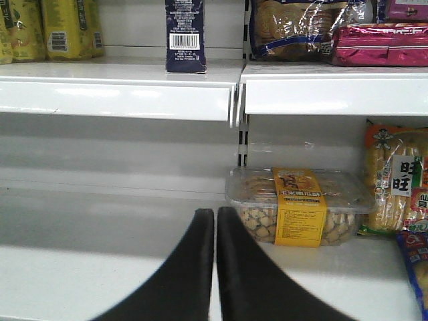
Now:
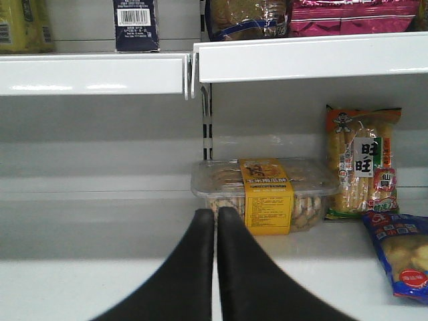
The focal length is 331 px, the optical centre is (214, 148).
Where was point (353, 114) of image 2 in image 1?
[394, 131]
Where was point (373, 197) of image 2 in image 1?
[409, 217]
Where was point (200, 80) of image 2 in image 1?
[246, 111]
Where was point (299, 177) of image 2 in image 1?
[334, 192]
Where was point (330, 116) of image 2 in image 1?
[369, 131]
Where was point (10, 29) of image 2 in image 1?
[66, 37]
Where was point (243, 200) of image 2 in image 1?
[276, 212]
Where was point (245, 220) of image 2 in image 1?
[275, 230]
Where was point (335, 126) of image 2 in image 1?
[374, 141]
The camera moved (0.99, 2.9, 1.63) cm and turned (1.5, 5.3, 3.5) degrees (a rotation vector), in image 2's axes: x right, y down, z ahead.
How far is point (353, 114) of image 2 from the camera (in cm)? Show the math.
In image 1: (394, 131)
Lens distortion: small
Without the rotation = (394, 131) rotated by (-1.5, -5.3, -3.5) degrees = (355, 131)
Disparity in y = 131 − 114 = 17 px
Pixels from centre = 131 − 148 = -17 px
Depth = (focal length × move down − pixels from centre × move ahead) ÷ disparity = (331 × 2.9 − (-17) × 1.63) ÷ 17 = (959.9 − (-27.71)) ÷ 17 = 987.61 ÷ 17 = 58.1 cm
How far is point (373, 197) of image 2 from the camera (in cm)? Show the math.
In image 1: (409, 217)
Lens distortion: small
Without the rotation = (409, 217) rotated by (-1.5, -5.3, -3.5) degrees = (375, 212)
Disparity in y = 212 − 197 = 15 px
Pixels from centre = 212 − 148 = 64 px
Depth = (focal length × move down − pixels from centre × move ahead) ÷ disparity = (331 × 2.9 − 64 × 1.63) ÷ 15 = (959.9 − 104.32) ÷ 15 = 855.58 ÷ 15 = 57.0 cm
